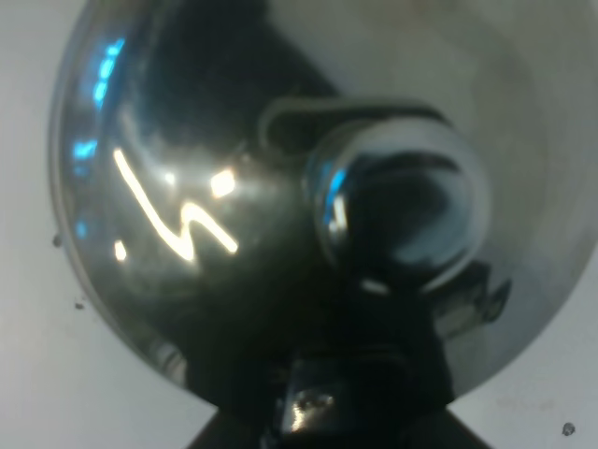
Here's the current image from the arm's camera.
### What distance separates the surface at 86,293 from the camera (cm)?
19.9

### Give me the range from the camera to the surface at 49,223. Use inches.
7.7

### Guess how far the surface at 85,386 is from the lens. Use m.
0.197

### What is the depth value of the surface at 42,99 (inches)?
7.6

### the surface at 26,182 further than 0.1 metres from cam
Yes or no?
yes

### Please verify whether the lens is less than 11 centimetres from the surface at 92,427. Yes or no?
no

